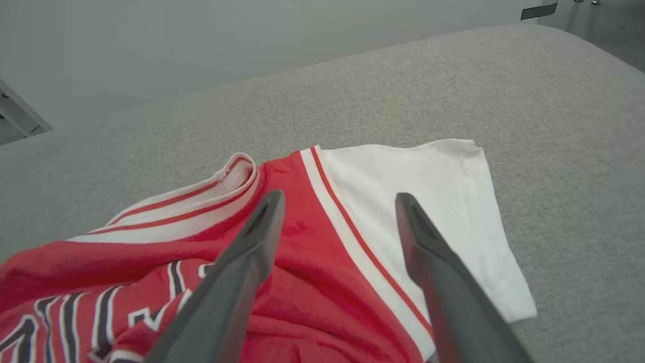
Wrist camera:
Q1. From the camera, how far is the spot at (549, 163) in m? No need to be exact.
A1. 0.19 m.

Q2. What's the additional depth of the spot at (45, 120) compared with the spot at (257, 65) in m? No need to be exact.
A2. 0.12 m.

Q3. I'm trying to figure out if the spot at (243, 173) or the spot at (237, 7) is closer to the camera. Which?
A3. The spot at (243, 173).

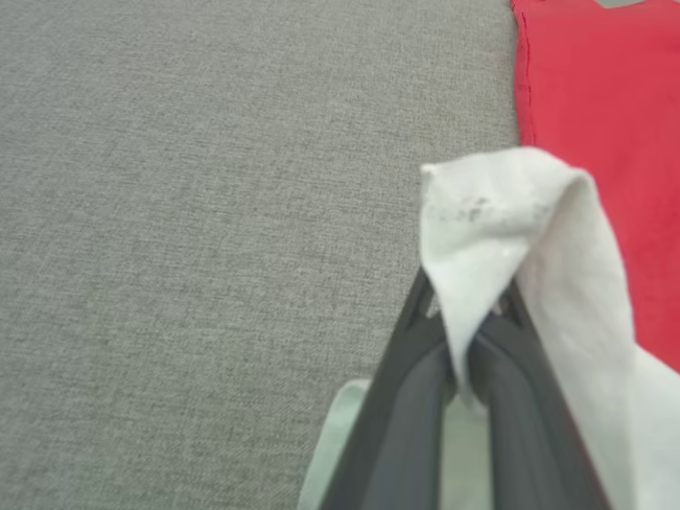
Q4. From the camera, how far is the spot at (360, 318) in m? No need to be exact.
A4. 0.17 m.

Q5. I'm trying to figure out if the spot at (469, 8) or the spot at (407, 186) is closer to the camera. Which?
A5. The spot at (407, 186).

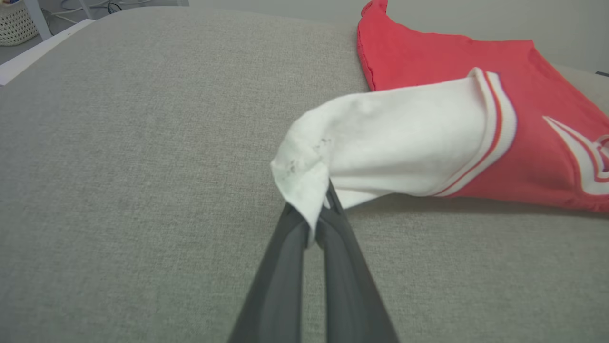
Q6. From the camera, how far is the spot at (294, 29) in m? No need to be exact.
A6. 0.31 m.

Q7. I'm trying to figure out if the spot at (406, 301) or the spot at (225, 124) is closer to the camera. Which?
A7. The spot at (406, 301).

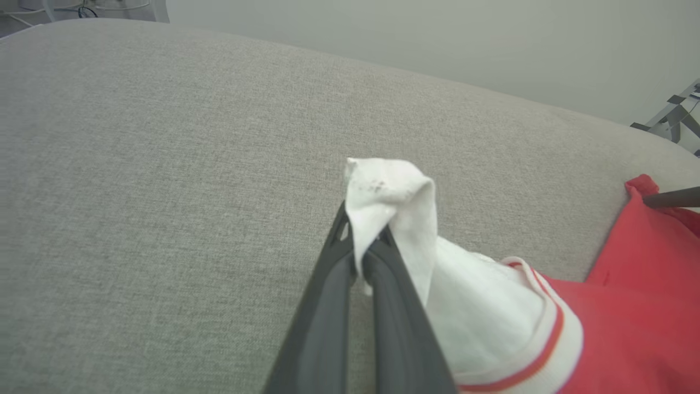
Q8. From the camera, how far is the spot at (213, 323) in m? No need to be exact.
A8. 0.12 m.

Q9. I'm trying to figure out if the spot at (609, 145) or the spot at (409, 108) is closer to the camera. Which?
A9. The spot at (409, 108).

